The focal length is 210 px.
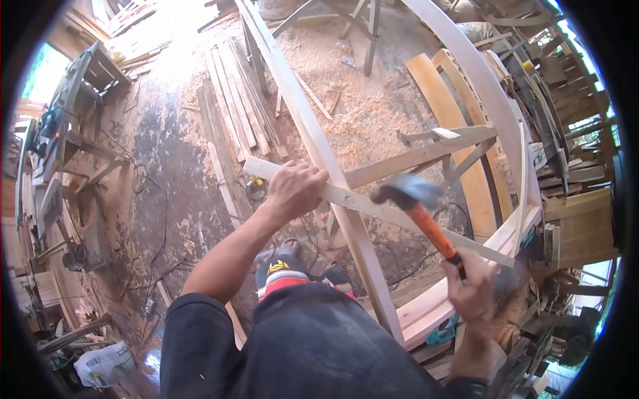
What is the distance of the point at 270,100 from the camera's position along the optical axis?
1.420m

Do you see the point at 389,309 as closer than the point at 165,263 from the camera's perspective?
Yes

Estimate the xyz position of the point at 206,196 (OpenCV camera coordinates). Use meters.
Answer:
(-0.769, -0.045, 1.301)

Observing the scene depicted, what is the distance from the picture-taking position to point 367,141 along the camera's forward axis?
145.3cm

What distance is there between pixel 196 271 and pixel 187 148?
141.0cm

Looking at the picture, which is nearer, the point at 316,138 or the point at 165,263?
the point at 316,138

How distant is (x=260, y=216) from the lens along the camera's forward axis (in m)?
0.348

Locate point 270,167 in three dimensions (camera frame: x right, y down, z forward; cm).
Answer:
(-8.5, -6.8, 38.4)

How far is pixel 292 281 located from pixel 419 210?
453 mm

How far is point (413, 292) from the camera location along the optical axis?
4.602 feet

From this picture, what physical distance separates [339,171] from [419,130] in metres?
1.505

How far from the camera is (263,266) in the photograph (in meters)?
0.750

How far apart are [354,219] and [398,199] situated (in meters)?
0.157

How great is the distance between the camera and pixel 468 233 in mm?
1514

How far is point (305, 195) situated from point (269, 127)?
112.1 cm

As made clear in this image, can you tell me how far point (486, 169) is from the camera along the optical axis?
138.4 cm

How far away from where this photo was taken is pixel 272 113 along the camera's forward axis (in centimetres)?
135.1

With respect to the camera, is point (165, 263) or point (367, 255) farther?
point (165, 263)

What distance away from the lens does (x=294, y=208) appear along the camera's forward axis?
357 mm

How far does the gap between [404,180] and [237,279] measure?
0.978ft

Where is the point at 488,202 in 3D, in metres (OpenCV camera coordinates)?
(1.508, -0.006, 1.310)
